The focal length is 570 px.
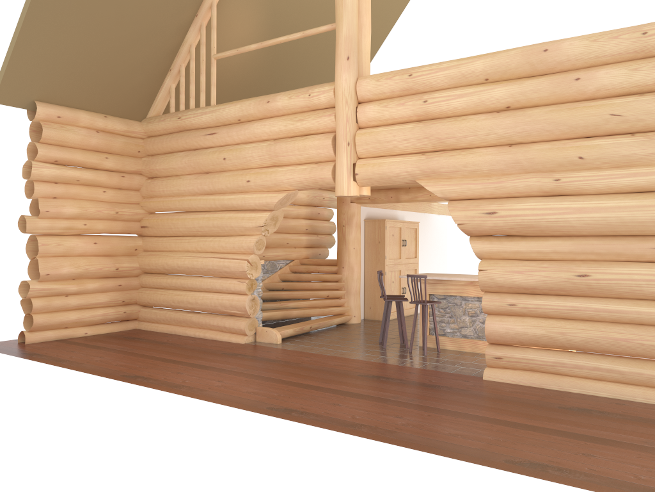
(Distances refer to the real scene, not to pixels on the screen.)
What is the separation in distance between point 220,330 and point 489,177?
576 centimetres

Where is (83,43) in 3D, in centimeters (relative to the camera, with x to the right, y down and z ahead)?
(-436, -360, 1012)

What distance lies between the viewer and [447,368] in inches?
329

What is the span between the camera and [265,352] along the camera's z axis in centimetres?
957

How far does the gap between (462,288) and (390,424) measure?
442 cm

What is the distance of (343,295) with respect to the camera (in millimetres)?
13008

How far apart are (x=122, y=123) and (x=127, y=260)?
281 cm

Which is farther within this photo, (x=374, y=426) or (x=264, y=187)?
(x=264, y=187)

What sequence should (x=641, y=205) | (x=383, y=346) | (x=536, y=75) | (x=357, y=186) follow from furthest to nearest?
(x=383, y=346)
(x=357, y=186)
(x=536, y=75)
(x=641, y=205)

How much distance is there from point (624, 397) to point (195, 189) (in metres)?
8.05

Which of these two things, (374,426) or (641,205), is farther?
(641,205)

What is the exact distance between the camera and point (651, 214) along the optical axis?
6.60 m

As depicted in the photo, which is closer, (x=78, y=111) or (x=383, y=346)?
(x=383, y=346)

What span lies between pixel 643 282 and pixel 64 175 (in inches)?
379

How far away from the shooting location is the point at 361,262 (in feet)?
44.8

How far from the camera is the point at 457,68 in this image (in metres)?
8.04

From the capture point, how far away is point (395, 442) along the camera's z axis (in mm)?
5252

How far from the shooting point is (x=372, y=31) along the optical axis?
593 inches

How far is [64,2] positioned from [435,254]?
11.7 meters

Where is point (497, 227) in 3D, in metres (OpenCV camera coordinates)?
(2.30, -0.25, 7.67)

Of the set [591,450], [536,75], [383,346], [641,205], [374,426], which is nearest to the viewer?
[591,450]

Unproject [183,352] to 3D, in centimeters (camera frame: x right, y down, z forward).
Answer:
(-243, 178, 954)

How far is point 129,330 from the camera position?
1176 centimetres
